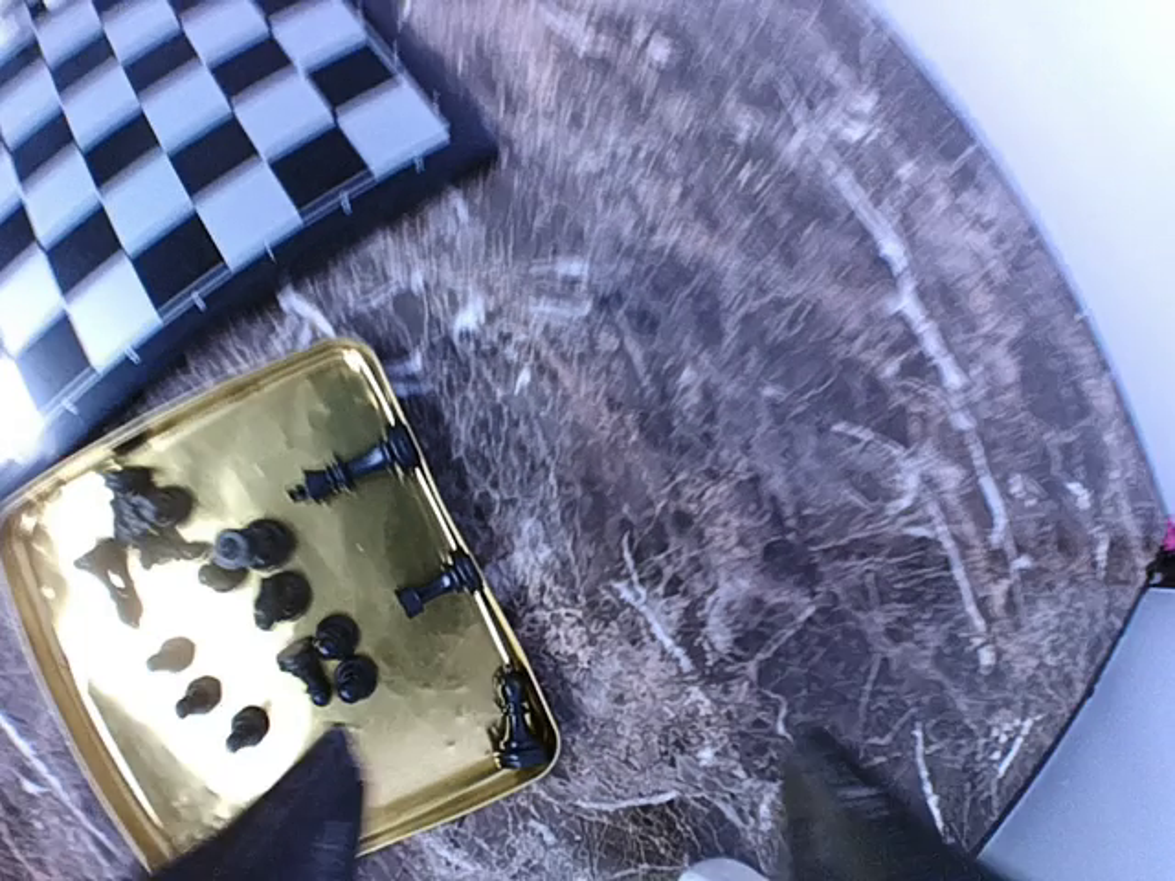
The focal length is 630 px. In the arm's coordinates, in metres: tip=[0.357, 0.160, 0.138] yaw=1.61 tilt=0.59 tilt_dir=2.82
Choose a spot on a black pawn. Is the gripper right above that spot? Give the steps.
Black pawn: pixel (300, 661)
Going straight down, the gripper lands at: (494, 625)
Offset right in the image ~ -0.070 m
Offset up in the image ~ -0.012 m
Image right, in the arm's axes = (cos(yaw), sin(yaw)) = (cos(1.61), sin(1.61)) = (-0.039, 0.999)
Image up, in the arm's axes = (-sin(yaw), cos(yaw)) = (-0.999, -0.039)
Move = offset right * image right + offset up * image up = -0.070 * (-0.039, 0.999) + (-0.012) * (-0.999, -0.039) = (0.015, -0.069) m
Goal = tip + move = (0.357, 0.160) + (0.015, -0.069) = (0.372, 0.091) m
Length of the move = sqrt(0.015**2 + (-0.069)**2) = 0.071 m
Lined up (within 0.02 m)? 0.071 >= 0.02, so no
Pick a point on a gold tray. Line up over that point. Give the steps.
Gold tray: pixel (243, 441)
Going straight down, the gripper lands at: (494, 625)
Offset right in the image ~ -0.091 m
Offset up in the image ~ 0.066 m
Image right, in the arm's axes = (cos(yaw), sin(yaw)) = (cos(1.61), sin(1.61)) = (-0.039, 0.999)
Image up, in the arm's axes = (-sin(yaw), cos(yaw)) = (-0.999, -0.039)
Move = offset right * image right + offset up * image up = -0.091 * (-0.039, 0.999) + 0.066 * (-0.999, -0.039) = (-0.062, -0.093) m
Goal = tip + move = (0.357, 0.160) + (-0.062, -0.093) = (0.295, 0.067) m
Length of the move = sqrt((-0.062)**2 + (-0.093)**2) = 0.112 m
Lined up already (within 0.02 m)? 0.112 >= 0.02, so no
